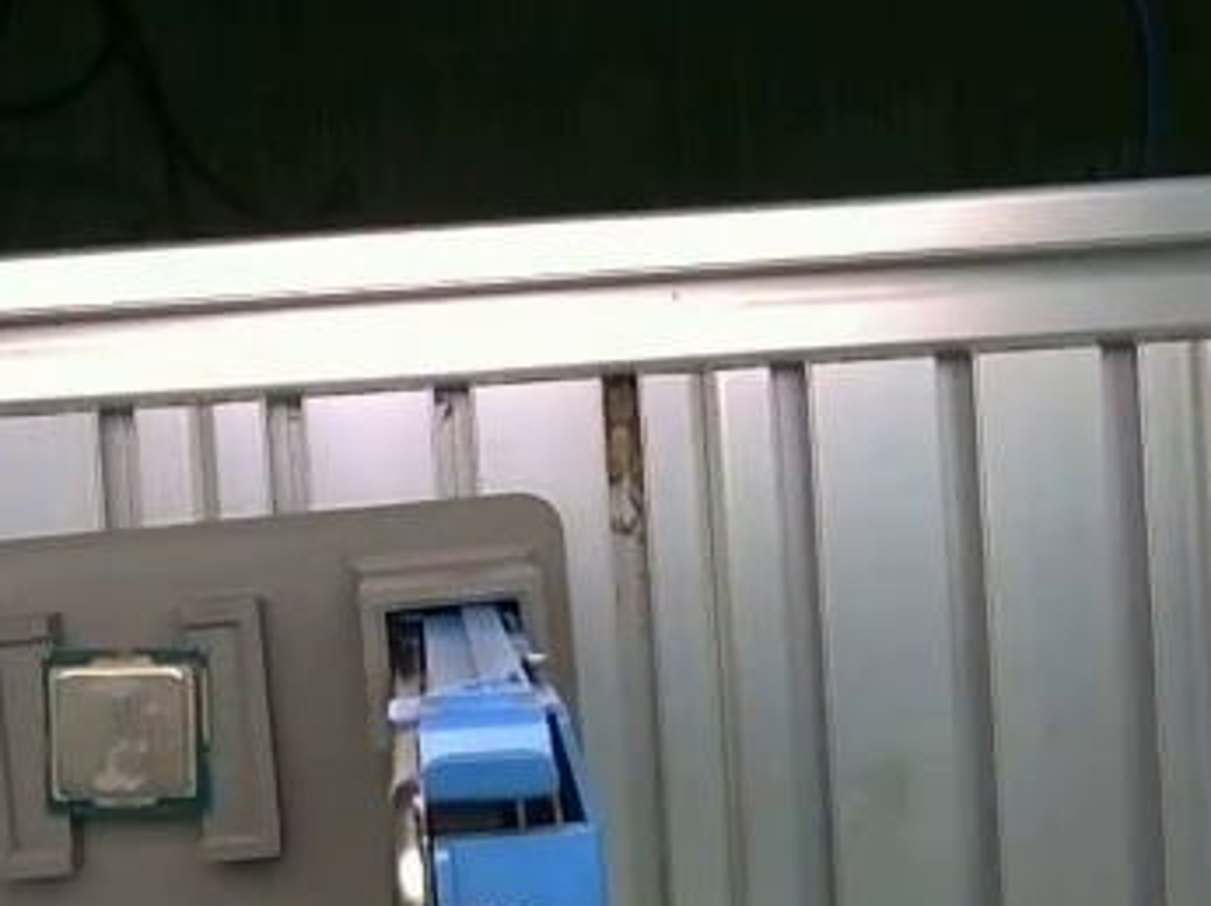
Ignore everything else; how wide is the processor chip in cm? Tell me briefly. 3.5 cm, roughly.
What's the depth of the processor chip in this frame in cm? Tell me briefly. Roughly 30.8 cm from the viewpoint.
